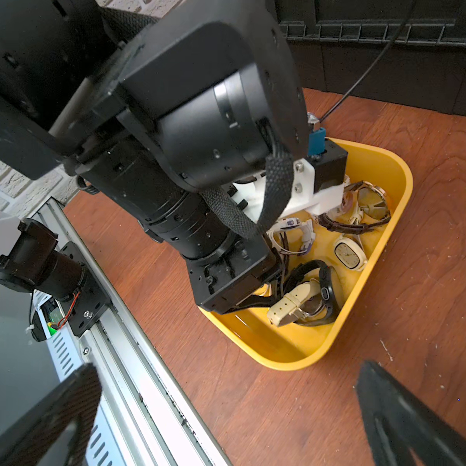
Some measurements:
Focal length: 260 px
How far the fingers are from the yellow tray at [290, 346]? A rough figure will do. 21 cm.
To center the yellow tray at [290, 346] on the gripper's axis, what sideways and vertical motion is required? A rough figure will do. Right: 6 cm and down: 14 cm.
